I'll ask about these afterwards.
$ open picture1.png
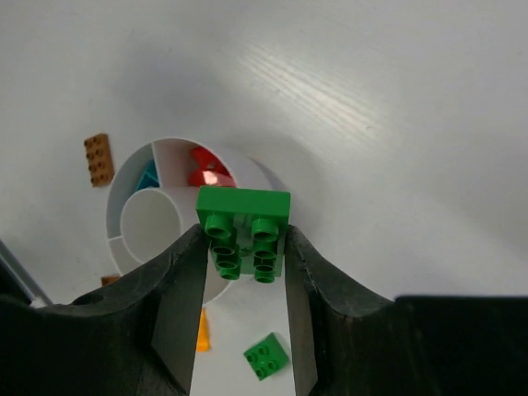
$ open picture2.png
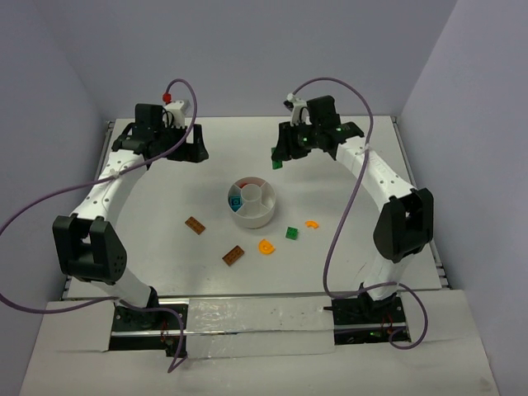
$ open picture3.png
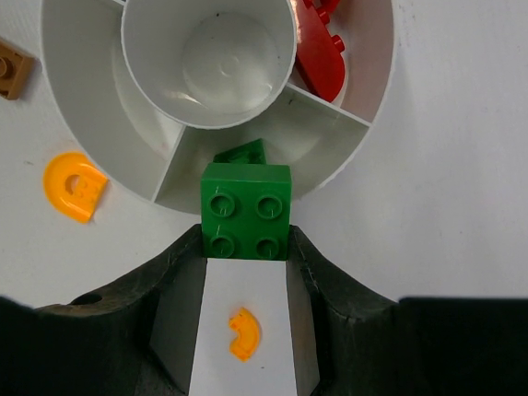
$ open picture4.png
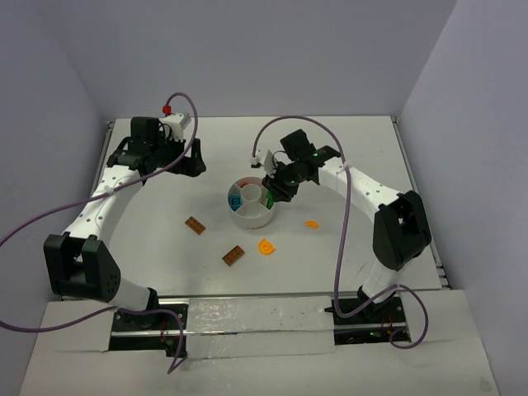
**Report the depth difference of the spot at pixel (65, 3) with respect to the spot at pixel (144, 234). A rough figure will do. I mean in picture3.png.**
-122 mm.

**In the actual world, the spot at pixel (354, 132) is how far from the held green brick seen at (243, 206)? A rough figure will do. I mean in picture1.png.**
233 mm.

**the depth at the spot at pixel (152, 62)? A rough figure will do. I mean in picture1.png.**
424 mm.

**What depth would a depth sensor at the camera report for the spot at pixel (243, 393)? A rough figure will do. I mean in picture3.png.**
307 mm.

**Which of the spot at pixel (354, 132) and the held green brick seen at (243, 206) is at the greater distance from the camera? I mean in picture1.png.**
The spot at pixel (354, 132).

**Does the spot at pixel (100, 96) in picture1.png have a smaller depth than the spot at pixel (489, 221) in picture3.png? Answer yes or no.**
No.

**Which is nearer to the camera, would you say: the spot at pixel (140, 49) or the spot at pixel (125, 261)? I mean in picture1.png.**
The spot at pixel (125, 261).

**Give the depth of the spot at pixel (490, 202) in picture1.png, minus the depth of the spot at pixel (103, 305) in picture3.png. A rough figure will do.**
228 mm.

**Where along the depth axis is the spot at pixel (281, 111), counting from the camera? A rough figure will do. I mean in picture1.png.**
362 mm.

